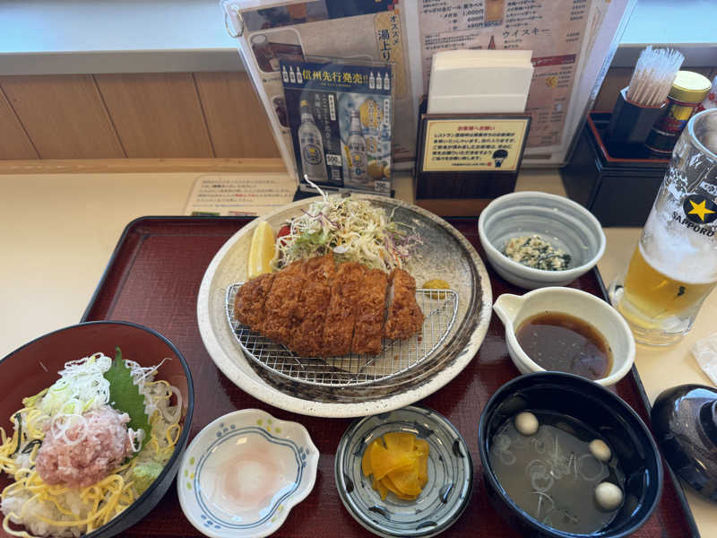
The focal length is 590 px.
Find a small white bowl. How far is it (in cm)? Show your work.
Location: (575, 308)
Endpoints: (493, 305), (633, 342)
Apparent size = √((633 − 493)² + (342 − 305)²) = 145 px
Real size ≈ 12.8 cm
Distance = focal length × real size ÷ apparent size = 590 × 12.8 ÷ 145 = 52.1 cm
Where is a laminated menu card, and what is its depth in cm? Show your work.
Location: (340, 123)
Endpoints: (320, 62), (361, 189)
Apparent size = √((361 − 320)² + (189 − 62)²) = 133 px
Real size ≈ 14.2 cm
Distance = focal length × real size ÷ apparent size = 590 × 14.2 ÷ 133 = 63.0 cm
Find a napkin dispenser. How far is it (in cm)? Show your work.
Location: (479, 82)
Endpoints: (428, 86), (531, 76)
Apparent size = √((531 − 428)² + (86 − 76)²) = 103 px
Real size ≈ 10.1 cm
Distance = focal length × real size ÷ apparent size = 590 × 10.1 ÷ 103 = 57.9 cm
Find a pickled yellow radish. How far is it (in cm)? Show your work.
Location: (397, 464)
Endpoints: (375, 438), (419, 494)
Apparent size = √((419 − 375)² + (494 − 438)²) = 71 px
Real size ≈ 5.4 cm
Distance = focal length × real size ÷ apparent size = 590 × 5.4 ÷ 71 = 44.9 cm
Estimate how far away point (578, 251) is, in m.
0.598
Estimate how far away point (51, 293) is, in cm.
62.3
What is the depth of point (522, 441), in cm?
46.2
